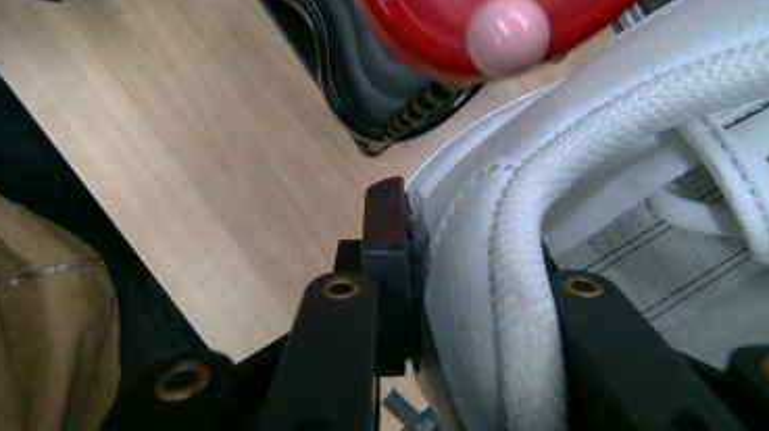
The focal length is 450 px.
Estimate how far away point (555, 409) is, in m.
0.062
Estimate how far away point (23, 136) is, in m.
0.500
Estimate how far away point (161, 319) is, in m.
0.516
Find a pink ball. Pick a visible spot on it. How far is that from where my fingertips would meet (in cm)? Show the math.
Where the fingertips would meet: pixel (431, 207), depth ≈ 11.2 cm
Pink ball: pixel (509, 32), depth ≈ 16.8 cm
Ahead = object depth − fingertip depth = 16.8 − 11.2 = 5.6 cm
Right of the fingertips ≈ 3.4 cm
Down from the fingertips ≈ -6.2 cm
Total distance = √(ahead² + right² + down²) = √(5.6² + 3.4² + (-6.2)²) = 9.0 cm
